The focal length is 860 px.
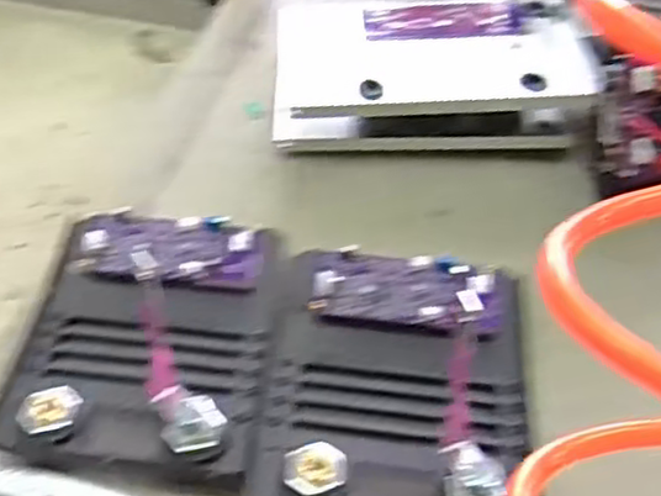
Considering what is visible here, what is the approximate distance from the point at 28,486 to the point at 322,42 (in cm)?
41.3

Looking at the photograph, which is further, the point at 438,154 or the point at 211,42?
the point at 211,42

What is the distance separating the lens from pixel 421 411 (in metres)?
0.499

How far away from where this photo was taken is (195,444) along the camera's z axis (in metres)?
0.477

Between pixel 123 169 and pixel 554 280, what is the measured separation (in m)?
0.553

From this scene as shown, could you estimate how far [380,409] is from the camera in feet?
1.663

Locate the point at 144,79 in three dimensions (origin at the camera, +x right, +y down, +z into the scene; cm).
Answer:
(-18.2, -16.5, 81.8)

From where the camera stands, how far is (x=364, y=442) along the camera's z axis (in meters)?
0.492

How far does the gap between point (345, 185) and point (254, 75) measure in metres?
0.148

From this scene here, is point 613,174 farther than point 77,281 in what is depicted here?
Yes

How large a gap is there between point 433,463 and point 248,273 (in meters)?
0.173

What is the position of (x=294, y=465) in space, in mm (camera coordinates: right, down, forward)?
(-20, 115, 469)

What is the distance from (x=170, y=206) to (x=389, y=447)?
26.9 cm

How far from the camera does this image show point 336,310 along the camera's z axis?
0.547 meters

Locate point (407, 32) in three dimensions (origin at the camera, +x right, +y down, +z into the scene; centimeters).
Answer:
(6.4, -18.0, 71.1)

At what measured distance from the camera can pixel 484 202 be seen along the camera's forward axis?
64.9 cm

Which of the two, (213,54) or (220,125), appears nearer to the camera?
(220,125)

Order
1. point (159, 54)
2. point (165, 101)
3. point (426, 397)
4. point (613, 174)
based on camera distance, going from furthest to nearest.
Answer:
point (159, 54) → point (165, 101) → point (613, 174) → point (426, 397)

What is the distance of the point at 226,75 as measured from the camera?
0.765 m

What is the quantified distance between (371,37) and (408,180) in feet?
0.424

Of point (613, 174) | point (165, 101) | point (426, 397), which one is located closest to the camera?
point (426, 397)

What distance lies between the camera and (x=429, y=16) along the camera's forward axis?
28.39 inches

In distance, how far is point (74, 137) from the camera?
2.557ft
